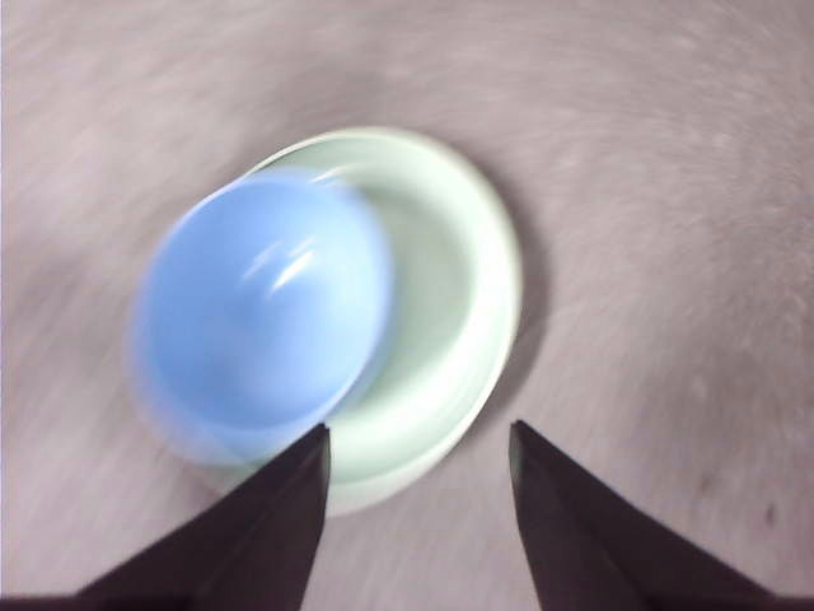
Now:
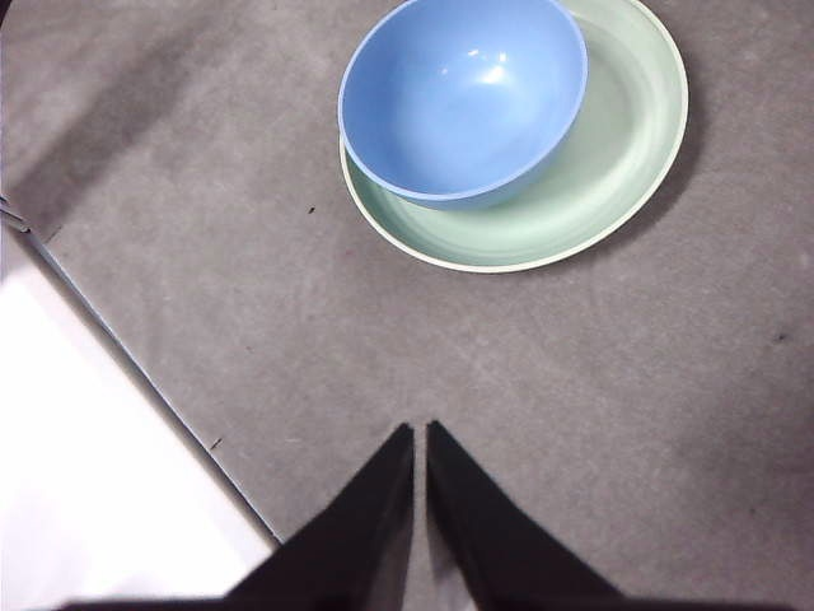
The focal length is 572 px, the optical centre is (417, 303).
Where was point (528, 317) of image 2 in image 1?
[421, 539]
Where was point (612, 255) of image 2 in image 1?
[490, 435]
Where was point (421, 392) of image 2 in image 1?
out of view
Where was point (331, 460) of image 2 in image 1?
out of view
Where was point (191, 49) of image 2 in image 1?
[7, 305]
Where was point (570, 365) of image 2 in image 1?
[482, 592]
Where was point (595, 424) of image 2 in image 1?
out of view
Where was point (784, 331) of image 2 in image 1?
[705, 485]
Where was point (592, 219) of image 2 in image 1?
[454, 403]
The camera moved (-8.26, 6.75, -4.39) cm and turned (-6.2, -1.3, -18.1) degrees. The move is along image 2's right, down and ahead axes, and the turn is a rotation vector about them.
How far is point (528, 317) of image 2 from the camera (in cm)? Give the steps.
Same point in image 1: (421, 539)
Lens distortion: small
With the camera's turn undone = (421, 539) rotated by (6.2, 1.3, 18.1) degrees = (372, 462)
Disparity in x = 372 - 528 = -156 px
Pixels from centre = 372 - 417 = -45 px
Depth = (focal length · move right - pixels from centre · move ahead) / disparity = (572 · (-8.26) - (-45) · (-4.39)) / (-156) = (-4724.72 - 197.55) / (-156) = -4922.27 / (-156) = 31.6 cm
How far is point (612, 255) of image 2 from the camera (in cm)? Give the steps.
Same point in image 1: (490, 435)
Lens distortion: small
With the camera's turn undone = (490, 435) rotated by (6.2, 1.3, 18.1) degrees = (467, 390)
Disparity in x = 467 - 612 = -145 px
Pixels from centre = 467 - 417 = 50 px
Depth = (focal length · move right - pixels from centre · move ahead) / disparity = (572 · (-8.26) - 50 · (-4.39)) / (-145) = (-4724.72 - (-219.5)) / (-145) = -4505.22 / (-145) = 31.1 cm
